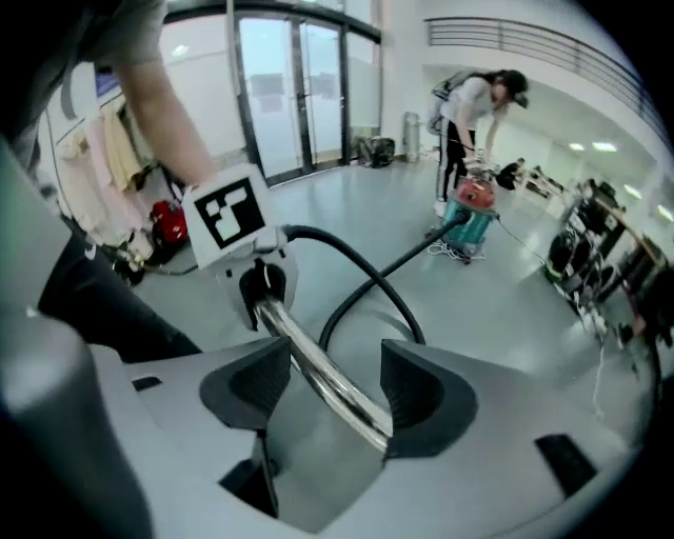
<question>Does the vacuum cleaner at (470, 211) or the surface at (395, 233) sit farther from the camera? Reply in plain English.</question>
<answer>The surface at (395, 233) is further away.</answer>
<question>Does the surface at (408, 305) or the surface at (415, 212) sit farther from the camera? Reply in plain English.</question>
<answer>The surface at (415, 212) is further away.</answer>
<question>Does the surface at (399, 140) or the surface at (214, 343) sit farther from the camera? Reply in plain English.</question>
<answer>The surface at (399, 140) is further away.</answer>
